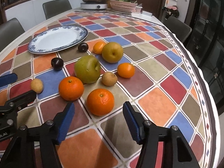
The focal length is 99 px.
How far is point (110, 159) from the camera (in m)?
0.097
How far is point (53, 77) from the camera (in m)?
0.193
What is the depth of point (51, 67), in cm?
21.4
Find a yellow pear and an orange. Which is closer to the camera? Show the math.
Yellow pear: pixel (112, 52), depth ≈ 20.0 cm
Orange: pixel (100, 102), depth ≈ 12.9 cm
Comparison: 12.9 < 20.0
Closer: orange
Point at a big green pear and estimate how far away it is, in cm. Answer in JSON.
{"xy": [87, 69], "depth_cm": 15.7}
